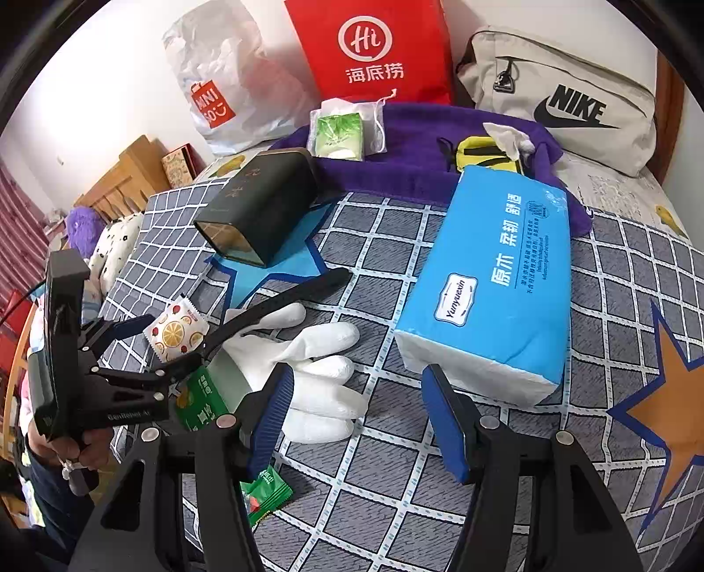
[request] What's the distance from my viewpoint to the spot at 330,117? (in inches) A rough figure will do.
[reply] 11
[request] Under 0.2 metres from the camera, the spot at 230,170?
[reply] no
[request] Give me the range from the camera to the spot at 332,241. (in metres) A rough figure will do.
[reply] 0.24
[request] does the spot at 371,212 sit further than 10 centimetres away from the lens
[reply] yes
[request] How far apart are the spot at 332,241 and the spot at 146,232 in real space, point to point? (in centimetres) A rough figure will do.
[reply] 44
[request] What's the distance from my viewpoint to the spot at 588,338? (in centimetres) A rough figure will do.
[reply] 14
